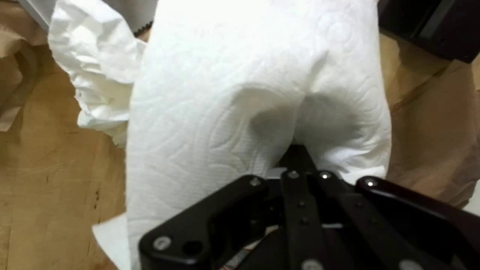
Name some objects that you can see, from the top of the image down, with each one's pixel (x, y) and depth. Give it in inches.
1. brown paper: [18, 31]; 5.9 in
2. crumpled white paper: [100, 54]; 5.0 in
3. brown paper: [435, 153]; 12.2 in

